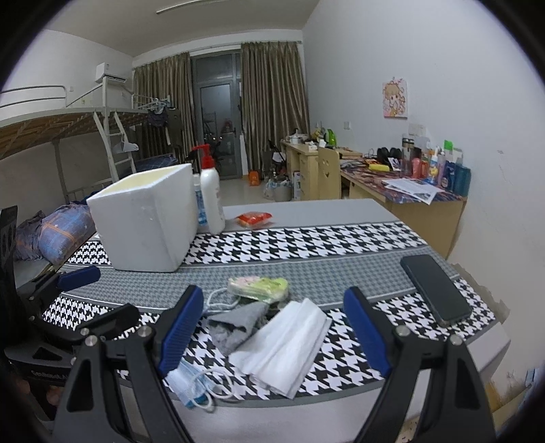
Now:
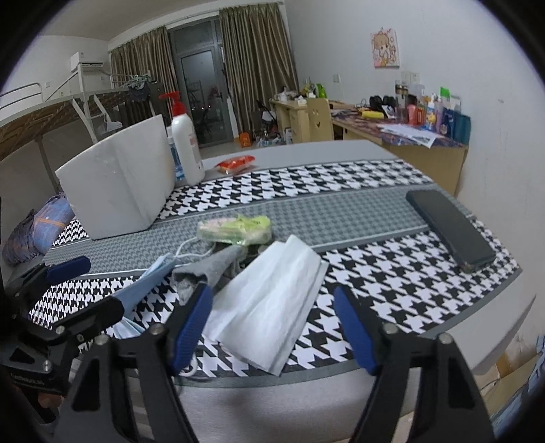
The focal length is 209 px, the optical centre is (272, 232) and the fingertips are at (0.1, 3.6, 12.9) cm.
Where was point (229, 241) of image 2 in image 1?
[256, 298]
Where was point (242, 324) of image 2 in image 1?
[269, 362]
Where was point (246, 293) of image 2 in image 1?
[271, 340]
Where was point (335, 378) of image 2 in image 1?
[333, 402]
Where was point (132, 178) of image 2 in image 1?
[166, 226]
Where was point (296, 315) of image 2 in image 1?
[307, 357]
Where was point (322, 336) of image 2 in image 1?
[324, 372]
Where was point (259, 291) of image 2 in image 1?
[282, 340]
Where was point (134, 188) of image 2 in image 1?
[167, 235]
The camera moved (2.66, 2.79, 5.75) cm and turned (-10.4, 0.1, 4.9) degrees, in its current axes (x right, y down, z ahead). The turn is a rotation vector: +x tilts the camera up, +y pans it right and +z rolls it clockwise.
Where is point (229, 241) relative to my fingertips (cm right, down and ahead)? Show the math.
In image 1: (256, 298)
Lens distortion: small
Without the rotation = (256, 298) rotated by (10.4, -0.1, -4.9) degrees = (260, 259)
Shift in x = 260 - 229 = 31 px
Pixels from centre = 260 - 272 = -12 px
Depth = (focal length * move right - pixels from centre * move ahead) / shift = (209 * 2.66 - (-12) * 5.75) / 31 = (555.94 - (-69)) / 31 = 624.94 / 31 = 20.2 cm
Right of the camera = (x - centre x) * depth / focal length = (229 - 272) * 20.2 / 209 = -4.2 cm
Down from the camera = (y - centre y) * depth / focal length = (241 - 232) * 20.2 / 209 = 0.9 cm
From the fingertips = (right, down, depth) - fingertips = (-4.2, 0.9, 20.2) - (0.1, 3.6, 12.9) = (-4.3, -2.7, 7.3) cm
If I closed now, would that point be between the fingertips? no
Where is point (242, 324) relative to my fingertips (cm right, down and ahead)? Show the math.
In image 1: (269, 362)
Lens distortion: too large to triangulate
Depth by eye ~ 13.3 cm
Right of the camera ~ -2.1 cm
Down from the camera ~ 6.4 cm
From the fingertips = (right, down, depth) - fingertips = (-2.1, 6.4, 13.3) - (0.1, 3.6, 12.9) = (-2.2, 2.8, 0.4) cm
If I closed now, would that point be between the fingertips? no
